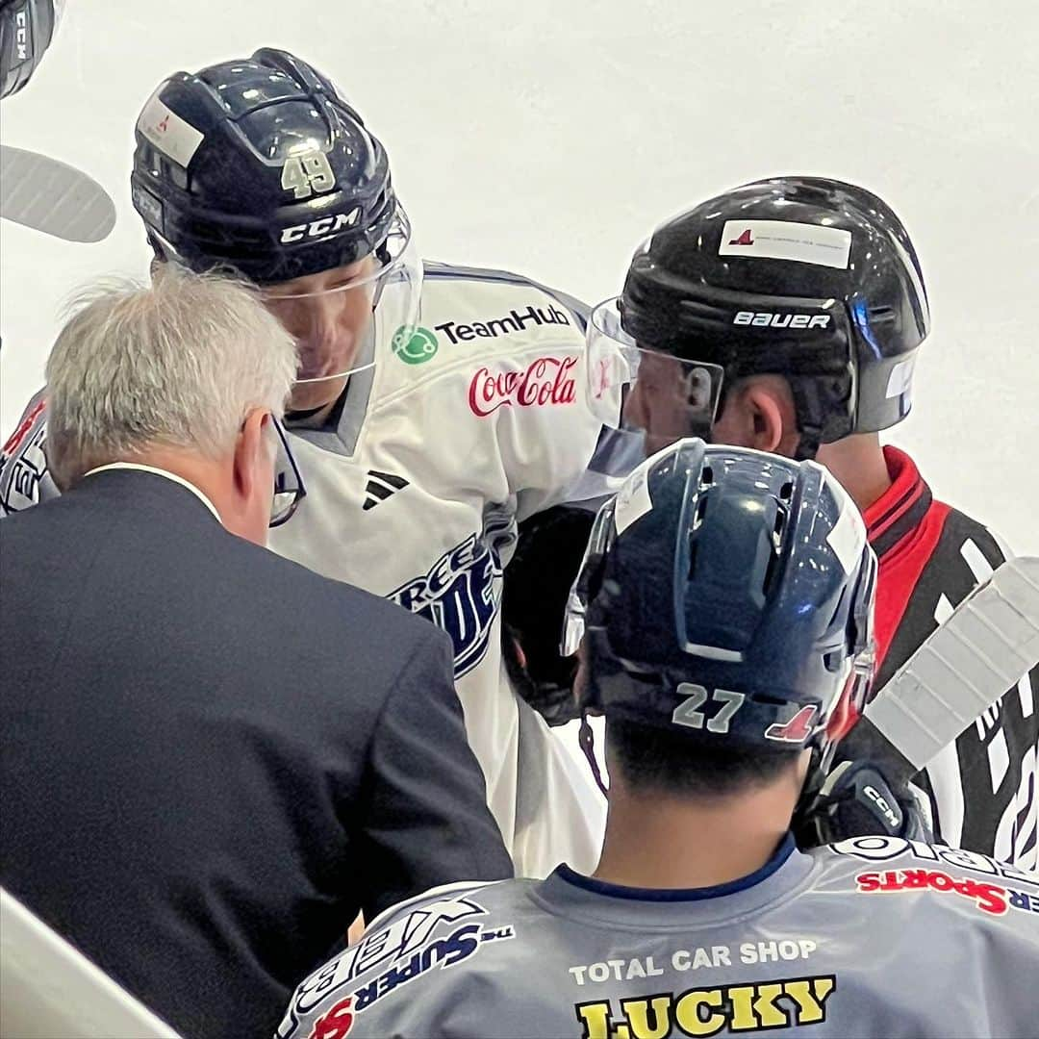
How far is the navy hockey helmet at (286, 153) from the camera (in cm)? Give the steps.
Edges: (130, 174), (391, 174)
Real size ≈ 23.8 cm
Size in pixels = 391 - 130 = 261 px
Focal length ≈ 3650 px
Distance from the camera = focal length · real size / size in pixels = 3650 · 23.8 / 261 = 332.8 cm
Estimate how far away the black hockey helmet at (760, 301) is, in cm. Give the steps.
Edges: (592, 316), (929, 316)
Real size ≈ 29.4 cm
Size in pixels = 929 - 592 = 337 px
Distance from the camera = focal length · real size / size in pixels = 3650 · 29.4 / 337 = 318.4 cm
